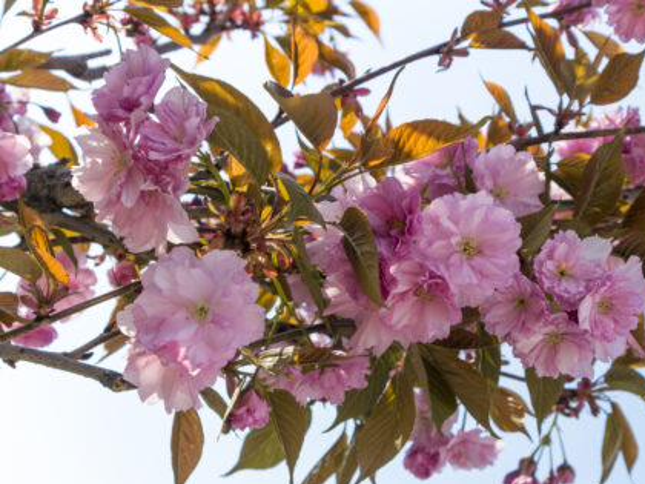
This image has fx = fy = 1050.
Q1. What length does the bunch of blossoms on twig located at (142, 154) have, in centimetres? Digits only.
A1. 7.9

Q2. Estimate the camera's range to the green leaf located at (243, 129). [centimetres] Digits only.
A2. 40.5

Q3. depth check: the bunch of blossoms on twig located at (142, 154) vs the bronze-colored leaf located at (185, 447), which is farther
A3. bronze-colored leaf

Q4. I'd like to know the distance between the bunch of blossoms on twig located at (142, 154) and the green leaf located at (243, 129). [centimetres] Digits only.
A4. 3.9

